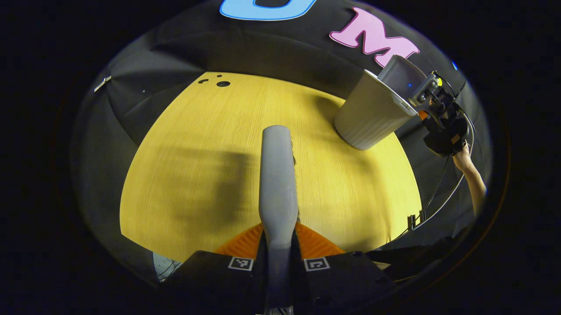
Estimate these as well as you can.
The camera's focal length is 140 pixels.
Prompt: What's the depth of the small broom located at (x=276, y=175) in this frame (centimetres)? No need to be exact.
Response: 13 cm

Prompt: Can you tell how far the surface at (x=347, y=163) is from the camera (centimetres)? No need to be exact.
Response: 35 cm

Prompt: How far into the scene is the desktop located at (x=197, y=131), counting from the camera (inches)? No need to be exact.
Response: 11 in

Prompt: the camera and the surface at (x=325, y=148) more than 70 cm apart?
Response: No

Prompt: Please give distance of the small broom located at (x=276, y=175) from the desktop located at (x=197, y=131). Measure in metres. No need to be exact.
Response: 0.26 m

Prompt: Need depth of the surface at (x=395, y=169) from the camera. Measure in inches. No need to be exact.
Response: 16 in

